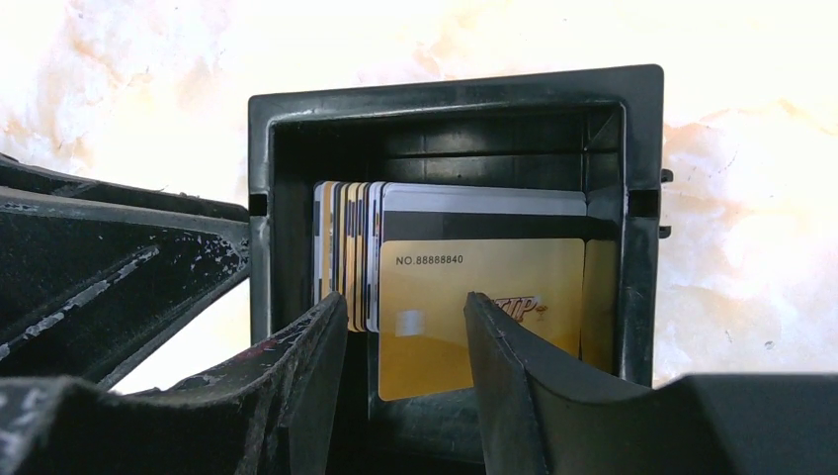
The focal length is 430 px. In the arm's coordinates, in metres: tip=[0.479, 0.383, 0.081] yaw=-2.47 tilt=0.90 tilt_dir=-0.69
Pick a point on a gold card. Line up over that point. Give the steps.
Gold card: pixel (435, 287)
Where the gripper would land: (407, 299)
Offset right in the image ≈ 0.011 m
Offset up in the image ≈ 0.005 m
Image right, in the arm's axes = (cos(yaw), sin(yaw)) = (cos(-2.47), sin(-2.47)) = (-0.783, -0.622)
Image up, in the arm's axes = (-sin(yaw), cos(yaw)) = (0.622, -0.783)
Move = offset right · image right + offset up · image up = 0.011 · (-0.783, -0.622) + 0.005 · (0.622, -0.783) = (-0.006, -0.011) m
New position = tip + move = (0.479, 0.383) + (-0.006, -0.011) = (0.473, 0.372) m
Length of the move = √((-0.006)² + (-0.011)²) = 0.013 m
Lined up before the move (within 0.02 m)? 0.013 < 0.02, so yes
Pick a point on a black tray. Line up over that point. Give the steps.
Black tray: pixel (456, 84)
Where the gripper would land: (407, 299)
Offset right in the image ≈ 0.020 m
Offset up in the image ≈ 0.064 m
Image right, in the arm's axes = (cos(yaw), sin(yaw)) = (cos(-2.47), sin(-2.47)) = (-0.783, -0.622)
Image up, in the arm's axes = (-sin(yaw), cos(yaw)) = (0.622, -0.783)
Move = offset right · image right + offset up · image up = 0.020 · (-0.783, -0.622) + 0.064 · (0.622, -0.783) = (0.024, -0.063) m
New position = tip + move = (0.479, 0.383) + (0.024, -0.063) = (0.503, 0.320) m
Length of the move = √(0.024² + (-0.063)²) = 0.067 m
Lined up before the move (within 0.02 m)? 0.067 ≥ 0.02, so no
